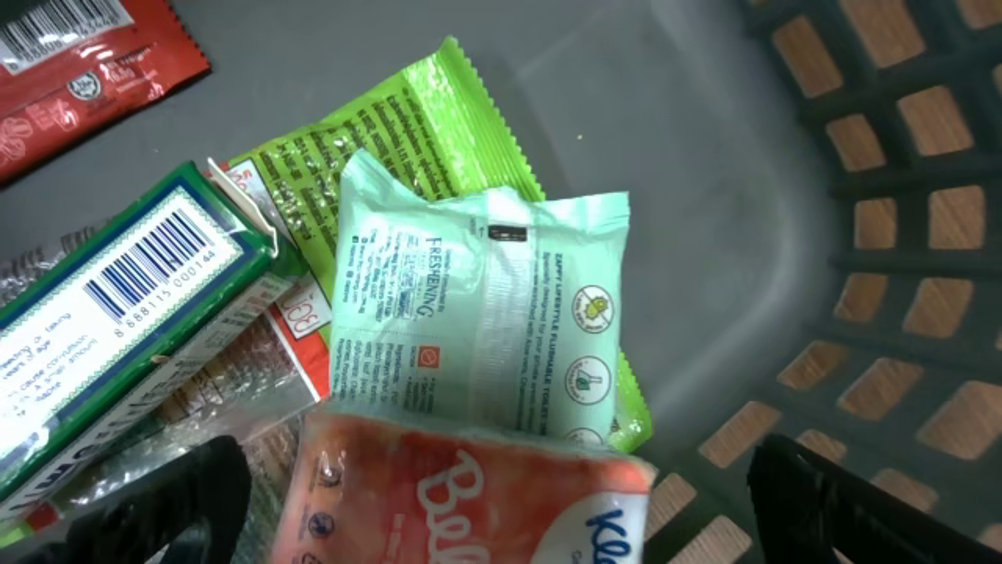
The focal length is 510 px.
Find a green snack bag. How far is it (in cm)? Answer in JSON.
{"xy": [426, 122], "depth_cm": 14.7}
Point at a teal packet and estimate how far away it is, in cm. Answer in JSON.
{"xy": [475, 331], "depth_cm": 11.9}
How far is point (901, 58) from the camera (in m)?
0.14
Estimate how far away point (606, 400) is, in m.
0.12
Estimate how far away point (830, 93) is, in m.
0.15
